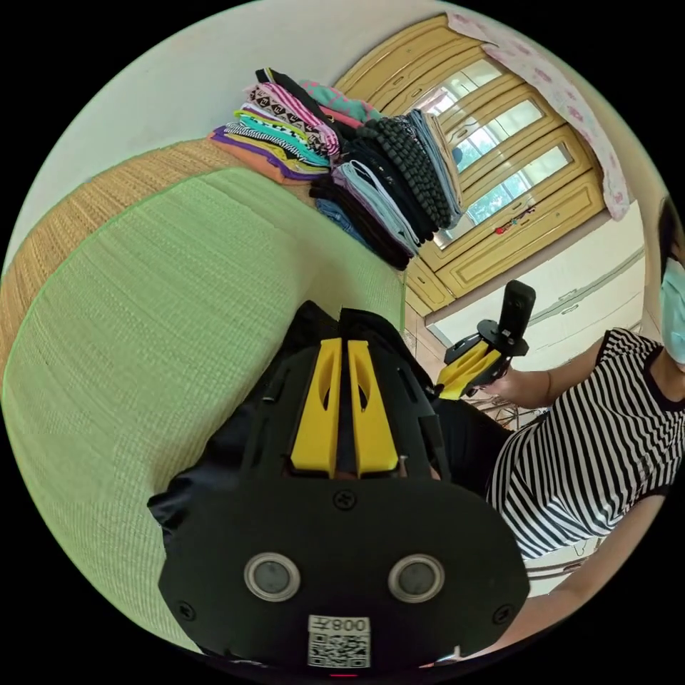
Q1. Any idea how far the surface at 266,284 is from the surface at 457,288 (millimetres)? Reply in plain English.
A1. The surface at 266,284 and the surface at 457,288 are 1792 mm apart.

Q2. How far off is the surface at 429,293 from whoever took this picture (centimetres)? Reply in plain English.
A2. The surface at 429,293 appears at a camera distance of 176.8 cm.

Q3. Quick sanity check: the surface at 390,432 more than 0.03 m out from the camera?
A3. Yes.

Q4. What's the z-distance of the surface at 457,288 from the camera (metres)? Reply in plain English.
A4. Looking through the camera, the surface at 457,288 is about 1.631 m away.

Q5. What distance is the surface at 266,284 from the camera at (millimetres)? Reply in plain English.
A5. Measured from the camera, the surface at 266,284 is 334 mm away.

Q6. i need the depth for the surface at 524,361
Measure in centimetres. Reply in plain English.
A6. The z-distance from the camera to the surface at 524,361 is 187.9 cm.

